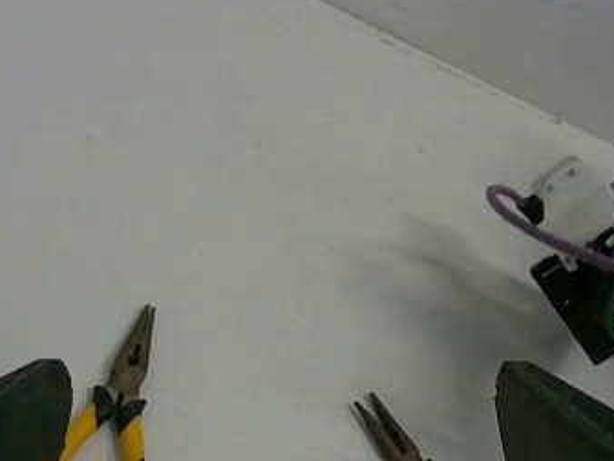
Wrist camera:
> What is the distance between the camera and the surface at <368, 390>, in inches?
20.6in.
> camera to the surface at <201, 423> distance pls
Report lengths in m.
0.454m.
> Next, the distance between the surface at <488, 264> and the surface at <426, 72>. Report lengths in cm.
24.3cm.
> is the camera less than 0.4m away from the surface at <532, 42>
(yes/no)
No.
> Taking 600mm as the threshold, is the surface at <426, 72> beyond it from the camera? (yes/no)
Yes.
